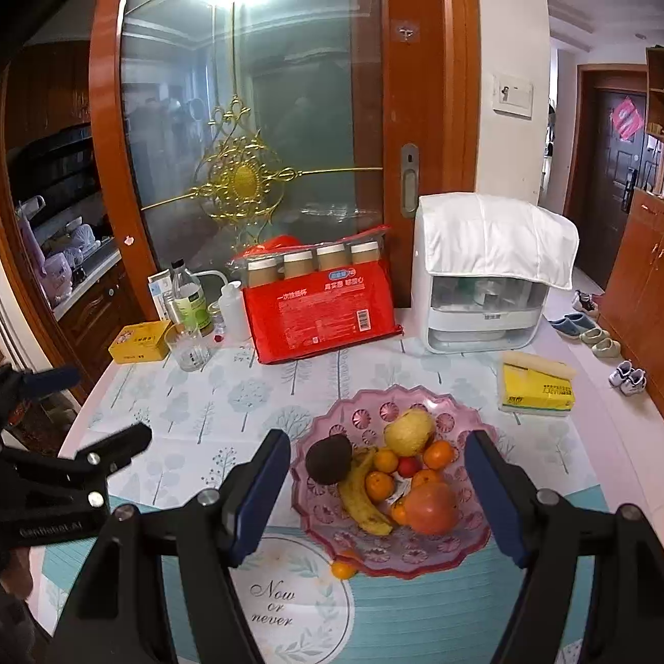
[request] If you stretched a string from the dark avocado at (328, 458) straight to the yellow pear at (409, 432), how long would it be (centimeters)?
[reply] About 11.0 cm.
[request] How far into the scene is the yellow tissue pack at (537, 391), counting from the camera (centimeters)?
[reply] It's roughly 47.1 cm from the lens.
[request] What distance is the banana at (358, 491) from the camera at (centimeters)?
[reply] Maybe 36.5 cm.
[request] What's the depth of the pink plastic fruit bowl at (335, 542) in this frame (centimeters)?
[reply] 30.1 cm or so.
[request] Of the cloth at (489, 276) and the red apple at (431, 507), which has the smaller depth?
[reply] the red apple
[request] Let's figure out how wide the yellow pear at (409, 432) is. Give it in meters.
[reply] It's about 0.052 m across.
